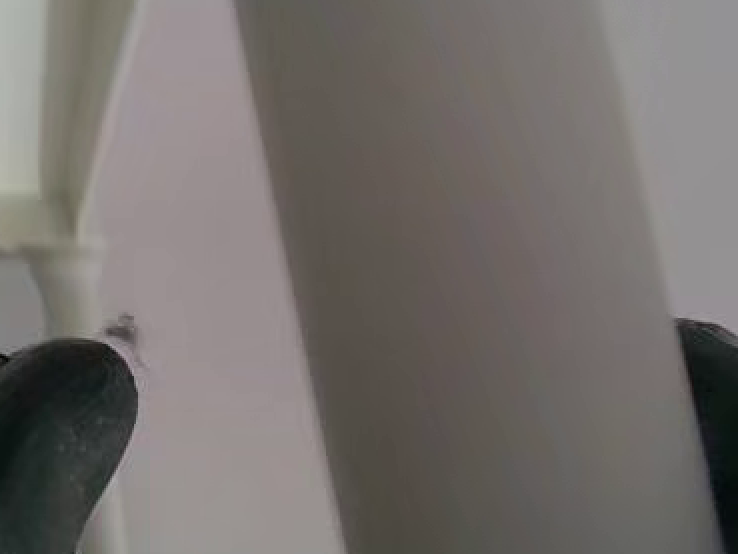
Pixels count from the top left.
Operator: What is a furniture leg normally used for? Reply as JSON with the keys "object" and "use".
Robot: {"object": "furniture leg", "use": "holding a piece of furniture up off the floor"}
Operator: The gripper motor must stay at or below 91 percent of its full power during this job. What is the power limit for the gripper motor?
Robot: The gripper motor is limited to 91 percent of its full power.
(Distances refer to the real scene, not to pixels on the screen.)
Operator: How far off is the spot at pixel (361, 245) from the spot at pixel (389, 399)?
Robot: 0.014 metres
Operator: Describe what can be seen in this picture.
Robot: A blurry, thick pale grey bar fills much of the view between two dark gripper fingers, with part of some cream-white furniture at the left and a plain pinkish-grey background.
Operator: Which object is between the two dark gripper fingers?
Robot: A thick, pale grey bar-like object is between the two dark fingers.
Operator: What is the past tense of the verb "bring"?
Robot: The past tense of "bring" is "brought".
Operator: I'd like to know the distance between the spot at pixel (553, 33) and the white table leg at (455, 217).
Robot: 0.020 metres
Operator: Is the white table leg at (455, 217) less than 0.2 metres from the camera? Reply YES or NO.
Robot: YES
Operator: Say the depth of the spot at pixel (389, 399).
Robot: 0.070 metres
